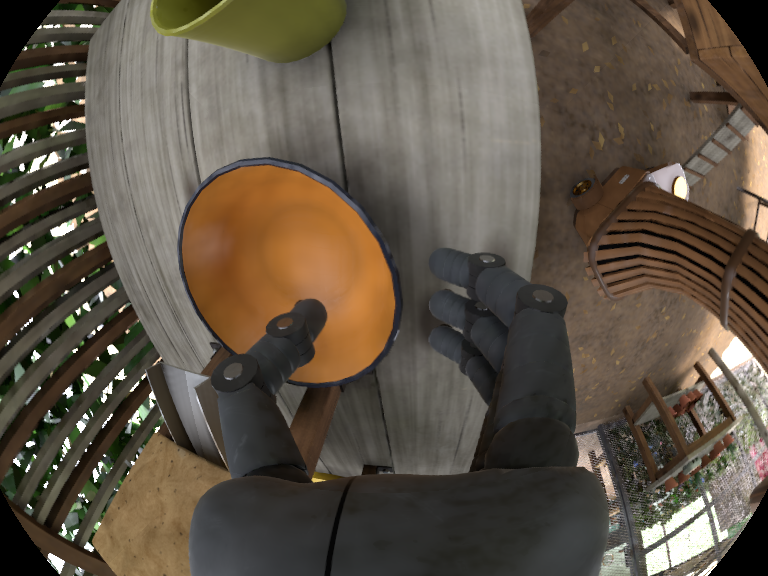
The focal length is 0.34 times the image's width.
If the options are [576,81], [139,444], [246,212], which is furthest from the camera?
[576,81]

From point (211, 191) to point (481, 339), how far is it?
17.5cm

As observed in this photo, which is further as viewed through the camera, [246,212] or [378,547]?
[246,212]

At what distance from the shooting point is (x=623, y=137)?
623 mm

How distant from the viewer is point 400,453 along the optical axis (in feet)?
1.188

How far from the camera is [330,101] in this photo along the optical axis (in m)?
0.149

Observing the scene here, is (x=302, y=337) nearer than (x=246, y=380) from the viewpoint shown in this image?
No

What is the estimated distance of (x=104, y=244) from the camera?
31.3 centimetres

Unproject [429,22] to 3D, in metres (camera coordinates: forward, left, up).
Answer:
(0.110, -0.031, 0.180)

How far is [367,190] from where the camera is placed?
7.04 inches

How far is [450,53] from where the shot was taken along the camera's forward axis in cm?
12.1

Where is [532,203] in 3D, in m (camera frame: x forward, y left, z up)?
(0.163, -0.109, 0.062)

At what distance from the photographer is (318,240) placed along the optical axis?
0.653ft

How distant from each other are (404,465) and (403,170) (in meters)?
0.452

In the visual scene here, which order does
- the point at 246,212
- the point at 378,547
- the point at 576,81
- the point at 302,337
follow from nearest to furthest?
the point at 378,547
the point at 302,337
the point at 246,212
the point at 576,81

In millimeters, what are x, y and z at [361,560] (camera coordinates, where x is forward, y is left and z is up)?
(17, 2, -30)

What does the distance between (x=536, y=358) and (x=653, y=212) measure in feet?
3.056

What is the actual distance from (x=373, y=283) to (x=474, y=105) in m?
0.147

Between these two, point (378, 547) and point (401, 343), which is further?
point (401, 343)

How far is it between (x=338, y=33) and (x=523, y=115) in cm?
14.3

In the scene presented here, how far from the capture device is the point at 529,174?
154 mm

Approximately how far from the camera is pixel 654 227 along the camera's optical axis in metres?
0.444

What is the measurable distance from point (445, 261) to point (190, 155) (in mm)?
246
